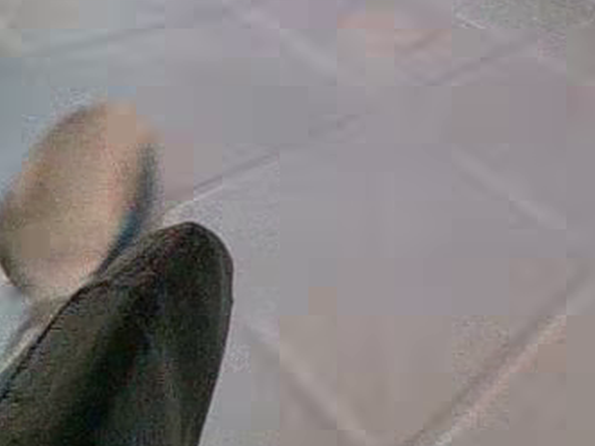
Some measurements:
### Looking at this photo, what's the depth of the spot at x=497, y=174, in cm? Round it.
25 centimetres.

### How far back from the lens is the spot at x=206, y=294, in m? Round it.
0.09 metres.

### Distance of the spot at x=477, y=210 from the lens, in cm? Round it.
23 centimetres.

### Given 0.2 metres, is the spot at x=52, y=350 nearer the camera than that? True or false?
True.

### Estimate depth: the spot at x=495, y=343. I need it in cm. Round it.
18 centimetres.

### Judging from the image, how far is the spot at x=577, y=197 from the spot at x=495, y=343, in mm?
83 millimetres.

